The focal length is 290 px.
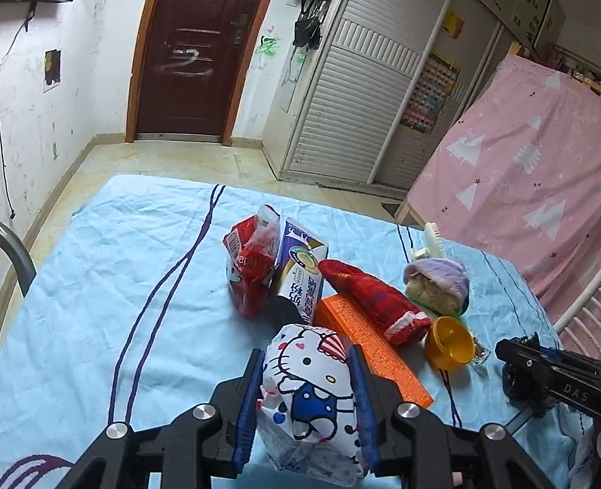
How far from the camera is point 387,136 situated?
208.4 cm

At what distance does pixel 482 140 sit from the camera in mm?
1363

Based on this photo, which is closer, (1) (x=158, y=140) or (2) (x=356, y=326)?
(2) (x=356, y=326)

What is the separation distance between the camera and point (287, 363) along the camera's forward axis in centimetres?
9.9

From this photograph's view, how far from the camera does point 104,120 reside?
72.54 inches

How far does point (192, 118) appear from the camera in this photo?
217.7 cm

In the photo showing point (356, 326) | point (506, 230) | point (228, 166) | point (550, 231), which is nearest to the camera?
point (356, 326)

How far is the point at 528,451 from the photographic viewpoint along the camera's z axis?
0.442 ft

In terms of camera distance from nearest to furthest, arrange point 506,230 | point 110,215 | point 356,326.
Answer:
1. point 356,326
2. point 110,215
3. point 506,230

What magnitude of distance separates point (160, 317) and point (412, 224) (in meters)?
1.906

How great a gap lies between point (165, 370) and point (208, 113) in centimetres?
246.5

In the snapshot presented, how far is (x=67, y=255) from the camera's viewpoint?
0.167 m

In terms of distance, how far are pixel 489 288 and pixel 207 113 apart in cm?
242.4

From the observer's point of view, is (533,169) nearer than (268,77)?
Yes

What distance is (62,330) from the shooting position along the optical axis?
125 millimetres

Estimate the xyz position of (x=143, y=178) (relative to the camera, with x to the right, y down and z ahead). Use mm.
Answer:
(-162, -73, 270)

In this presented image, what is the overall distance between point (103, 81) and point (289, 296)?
8.158 ft

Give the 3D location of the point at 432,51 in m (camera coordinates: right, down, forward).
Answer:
(0.964, -1.496, 1.694)

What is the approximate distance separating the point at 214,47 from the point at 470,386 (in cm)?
248.2

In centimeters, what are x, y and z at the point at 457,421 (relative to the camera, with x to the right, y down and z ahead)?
(10.9, 11.9, 15.4)

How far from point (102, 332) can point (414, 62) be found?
228.2cm

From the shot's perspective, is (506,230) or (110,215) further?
(506,230)

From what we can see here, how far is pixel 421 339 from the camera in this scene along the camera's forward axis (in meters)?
0.191
